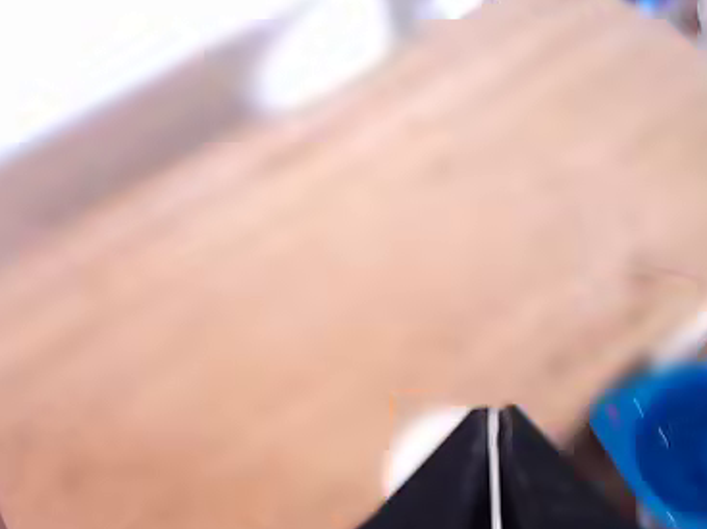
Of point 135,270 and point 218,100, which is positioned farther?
point 218,100

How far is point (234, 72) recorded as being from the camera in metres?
0.635

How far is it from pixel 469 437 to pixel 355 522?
27.2 centimetres

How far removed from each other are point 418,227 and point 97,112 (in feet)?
0.824

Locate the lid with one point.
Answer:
[426, 451]

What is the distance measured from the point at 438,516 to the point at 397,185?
0.403 meters

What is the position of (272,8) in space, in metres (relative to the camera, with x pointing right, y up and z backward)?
(-0.056, 0.179, -0.621)

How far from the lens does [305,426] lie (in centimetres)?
41.2

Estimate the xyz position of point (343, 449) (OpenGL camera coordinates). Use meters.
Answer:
(-0.004, -0.084, -0.400)

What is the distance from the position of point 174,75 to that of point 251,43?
0.193ft

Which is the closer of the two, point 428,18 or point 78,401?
point 78,401

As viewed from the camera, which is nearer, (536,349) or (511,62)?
(536,349)

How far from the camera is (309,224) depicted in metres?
0.487

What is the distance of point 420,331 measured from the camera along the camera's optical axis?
0.430 meters

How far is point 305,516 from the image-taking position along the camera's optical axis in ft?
1.253

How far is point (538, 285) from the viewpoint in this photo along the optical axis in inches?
17.04

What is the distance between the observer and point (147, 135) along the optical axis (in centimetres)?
63.0

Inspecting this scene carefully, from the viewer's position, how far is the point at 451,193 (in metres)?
0.482
